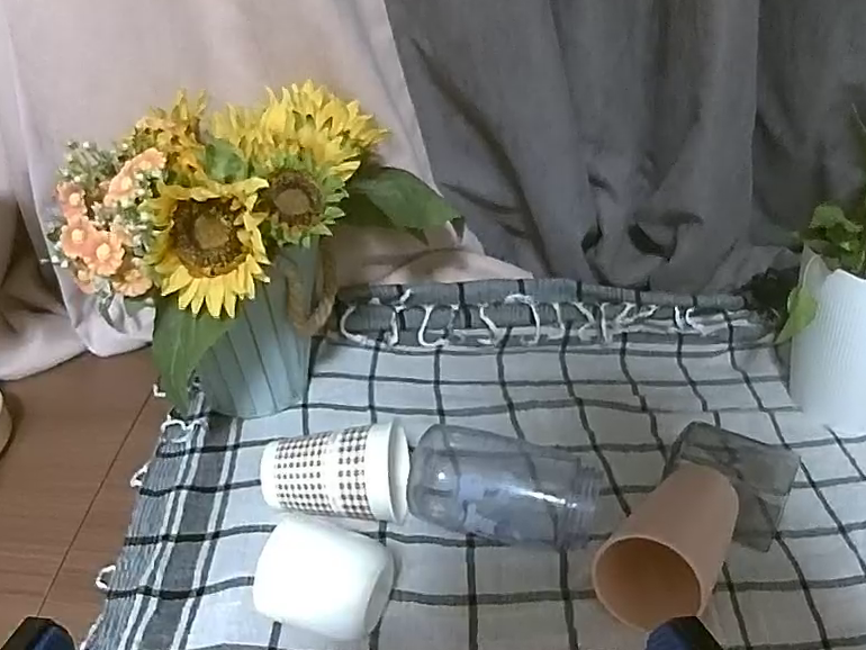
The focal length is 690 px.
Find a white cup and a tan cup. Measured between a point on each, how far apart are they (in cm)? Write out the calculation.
White cup: at (321, 578), depth ≈ 37.3 cm
Tan cup: at (664, 578), depth ≈ 39.0 cm
Offset in the image plane ≈ 20.9 cm
Depth offset = 39.0 − 37.3 = 1.7 cm
Straight-line distance = √(offset in the image plane² + depth offset²) = √(20.9² + 1.7²) = 21.0 cm
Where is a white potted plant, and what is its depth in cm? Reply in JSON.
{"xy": [864, 294], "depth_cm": 43.7}
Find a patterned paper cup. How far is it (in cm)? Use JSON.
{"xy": [345, 471], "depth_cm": 45.2}
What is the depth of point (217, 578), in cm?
44.6
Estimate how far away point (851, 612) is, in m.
0.36
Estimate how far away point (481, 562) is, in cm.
44.4
